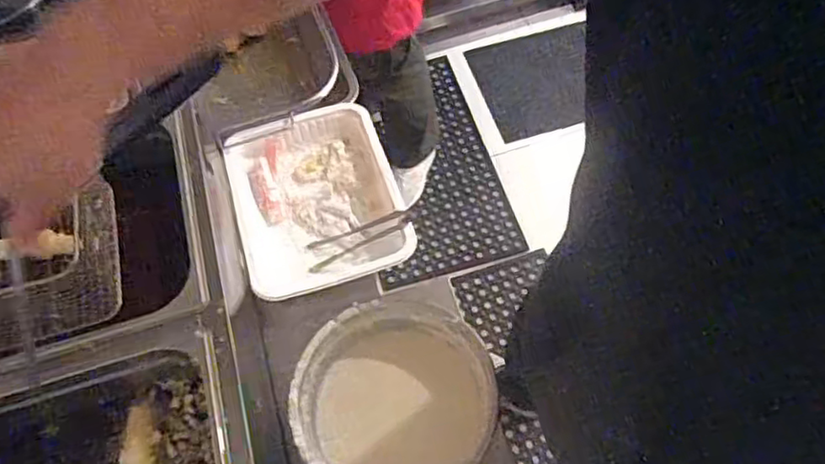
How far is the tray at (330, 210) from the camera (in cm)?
82.4
